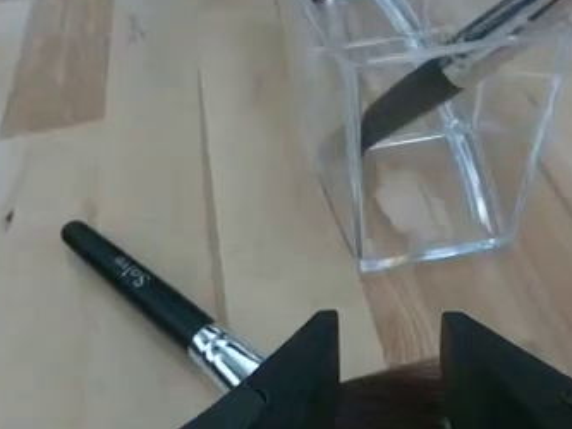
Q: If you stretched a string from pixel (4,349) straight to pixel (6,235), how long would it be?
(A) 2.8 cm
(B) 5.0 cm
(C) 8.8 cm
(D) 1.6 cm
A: (B) 5.0 cm
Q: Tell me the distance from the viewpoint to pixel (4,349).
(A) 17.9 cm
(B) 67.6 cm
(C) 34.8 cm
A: (A) 17.9 cm
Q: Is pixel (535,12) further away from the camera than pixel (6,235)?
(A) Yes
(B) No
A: (B) No
